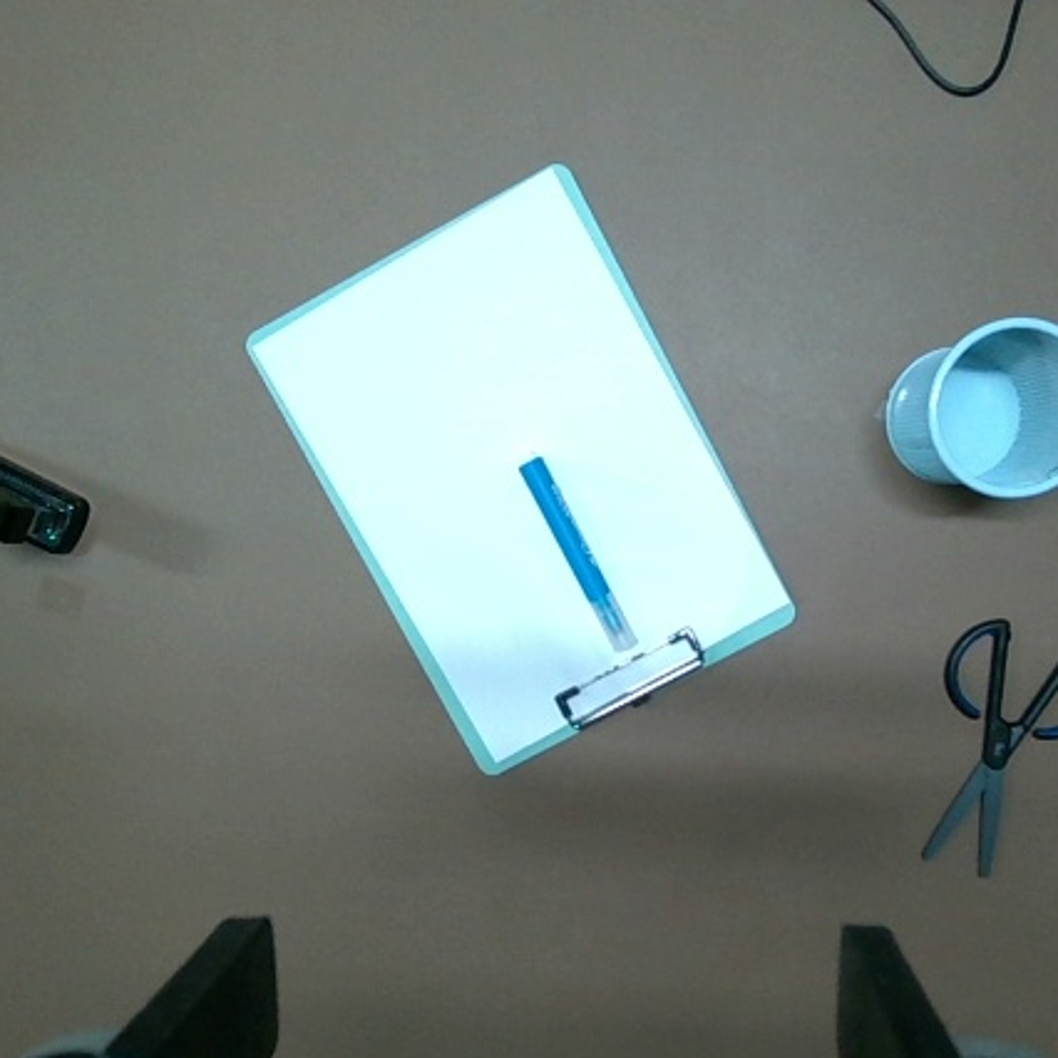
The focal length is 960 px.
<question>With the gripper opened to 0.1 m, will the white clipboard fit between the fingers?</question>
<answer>Nope.</answer>
